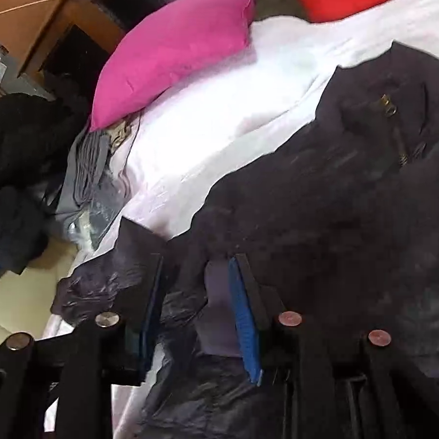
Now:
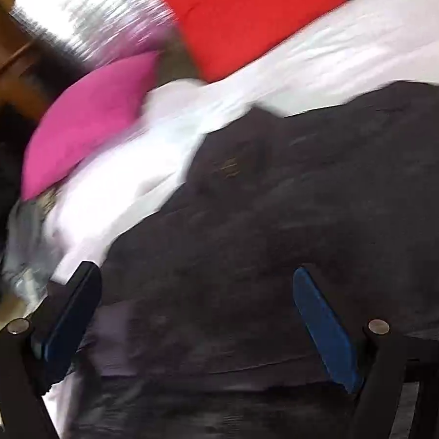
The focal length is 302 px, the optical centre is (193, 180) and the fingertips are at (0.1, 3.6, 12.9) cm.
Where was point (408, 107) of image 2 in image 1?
out of view
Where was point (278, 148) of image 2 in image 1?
out of view
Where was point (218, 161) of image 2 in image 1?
[358, 99]
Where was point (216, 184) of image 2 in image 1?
[369, 121]
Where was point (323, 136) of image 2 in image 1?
out of view
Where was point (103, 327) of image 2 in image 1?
[209, 291]
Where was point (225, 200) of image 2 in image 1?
[383, 141]
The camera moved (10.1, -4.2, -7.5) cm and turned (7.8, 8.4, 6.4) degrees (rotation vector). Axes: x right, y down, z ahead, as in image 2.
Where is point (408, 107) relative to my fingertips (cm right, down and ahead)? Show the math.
Match in image 1: out of view, so can't triangulate
Estimated depth ~ 20.8 cm
Right of the camera ~ 18.8 cm
Down from the camera ~ -6.4 cm
Offset = (right, down, depth) - fingertips = (18.8, -6.4, 20.8) - (0.1, 3.6, 12.9) = (18.7, -10.0, 7.9) cm
Is that point where the fingertips would close? no
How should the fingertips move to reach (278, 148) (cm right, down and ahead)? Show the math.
Match in image 1: out of view, so can't triangulate
Estimated depth ~ 32.8 cm
Right of the camera ~ 9.6 cm
Down from the camera ~ -3.7 cm
Offset = (right, down, depth) - fingertips = (9.6, -3.7, 32.8) - (0.1, 3.6, 12.9) = (9.5, -7.3, 19.9) cm
Is that point where the fingertips would close? no
